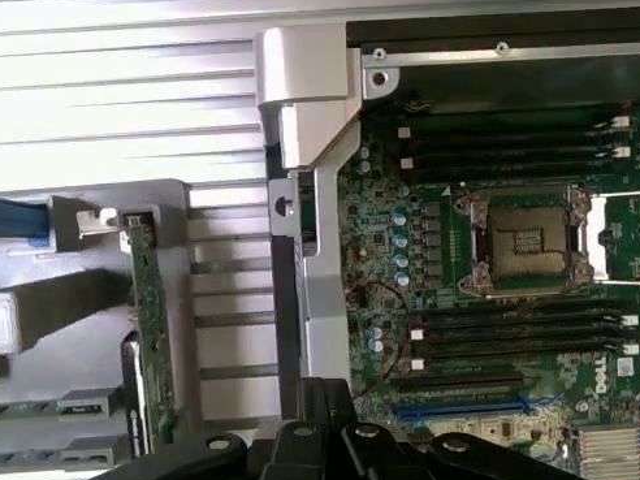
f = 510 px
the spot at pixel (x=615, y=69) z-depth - 26.4 centimetres
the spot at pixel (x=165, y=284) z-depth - 36.5 centimetres
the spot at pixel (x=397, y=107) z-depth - 33.7 centimetres
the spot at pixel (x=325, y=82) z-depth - 20.9 centimetres
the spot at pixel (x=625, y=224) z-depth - 38.0 centimetres
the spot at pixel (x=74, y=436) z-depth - 35.7 centimetres
